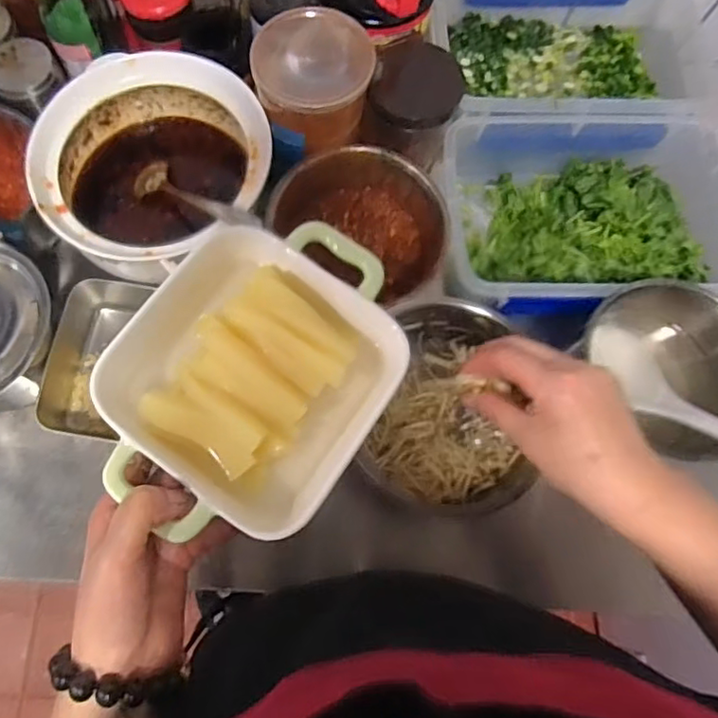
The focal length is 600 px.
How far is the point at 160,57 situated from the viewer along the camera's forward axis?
0.46 m

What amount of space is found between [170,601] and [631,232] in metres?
0.50

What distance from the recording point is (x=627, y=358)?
556mm

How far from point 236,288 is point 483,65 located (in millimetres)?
413

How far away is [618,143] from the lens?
598 millimetres

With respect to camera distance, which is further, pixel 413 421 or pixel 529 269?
pixel 529 269

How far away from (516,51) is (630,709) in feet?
1.99

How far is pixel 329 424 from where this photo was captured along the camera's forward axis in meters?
0.38

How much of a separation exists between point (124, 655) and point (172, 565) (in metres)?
0.06

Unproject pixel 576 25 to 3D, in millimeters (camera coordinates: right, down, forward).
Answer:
(234, -369, 659)

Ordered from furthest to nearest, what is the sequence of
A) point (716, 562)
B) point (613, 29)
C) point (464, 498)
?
point (613, 29) > point (464, 498) > point (716, 562)

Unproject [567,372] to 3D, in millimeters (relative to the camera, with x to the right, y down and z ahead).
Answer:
(116, 5, 369)

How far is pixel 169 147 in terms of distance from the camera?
54.5cm

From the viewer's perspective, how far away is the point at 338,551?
635mm

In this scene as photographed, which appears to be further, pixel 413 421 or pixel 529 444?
pixel 413 421

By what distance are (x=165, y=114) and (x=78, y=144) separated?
0.09 metres

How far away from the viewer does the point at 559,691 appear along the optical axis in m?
0.24

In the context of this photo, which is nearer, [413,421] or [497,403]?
[497,403]

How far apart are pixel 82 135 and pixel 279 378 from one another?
0.34 m

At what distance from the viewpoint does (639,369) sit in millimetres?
551

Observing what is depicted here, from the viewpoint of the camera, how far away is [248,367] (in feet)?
1.14

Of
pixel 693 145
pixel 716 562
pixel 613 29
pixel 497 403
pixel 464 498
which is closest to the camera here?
pixel 716 562

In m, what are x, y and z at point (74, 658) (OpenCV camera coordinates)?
(-0.141, 0.145, 0.296)
